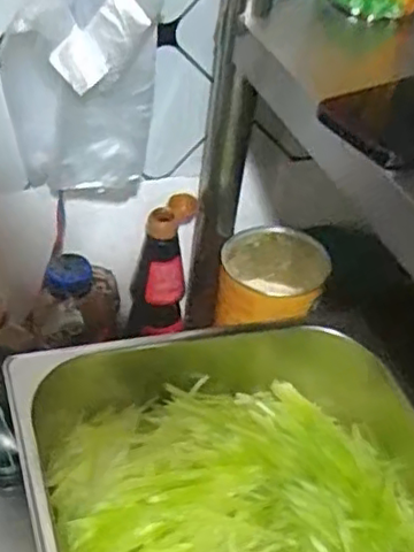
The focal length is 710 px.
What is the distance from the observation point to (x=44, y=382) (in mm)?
576

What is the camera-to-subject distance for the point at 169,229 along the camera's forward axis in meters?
0.68

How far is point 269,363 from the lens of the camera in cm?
66.1

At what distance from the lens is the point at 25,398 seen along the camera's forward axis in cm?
56.7

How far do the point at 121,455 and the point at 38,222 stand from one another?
0.27m

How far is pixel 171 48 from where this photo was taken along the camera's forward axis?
2.074ft

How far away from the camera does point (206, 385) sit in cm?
66.0

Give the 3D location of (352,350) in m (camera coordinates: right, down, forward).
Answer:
(0.123, 0.067, 0.646)

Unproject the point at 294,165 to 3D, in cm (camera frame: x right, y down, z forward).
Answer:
(8.3, -10.8, 74.5)

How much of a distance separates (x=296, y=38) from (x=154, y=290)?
10.18 inches

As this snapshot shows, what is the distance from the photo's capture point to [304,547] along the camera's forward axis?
538 mm

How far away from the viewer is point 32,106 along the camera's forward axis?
0.59 metres

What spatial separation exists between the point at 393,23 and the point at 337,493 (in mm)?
367

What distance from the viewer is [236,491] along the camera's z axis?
1.781 feet

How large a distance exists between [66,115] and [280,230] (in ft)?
0.81

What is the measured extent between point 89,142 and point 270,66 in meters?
0.16

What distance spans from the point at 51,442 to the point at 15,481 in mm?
102

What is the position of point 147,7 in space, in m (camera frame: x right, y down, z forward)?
(-0.050, -0.213, 0.590)
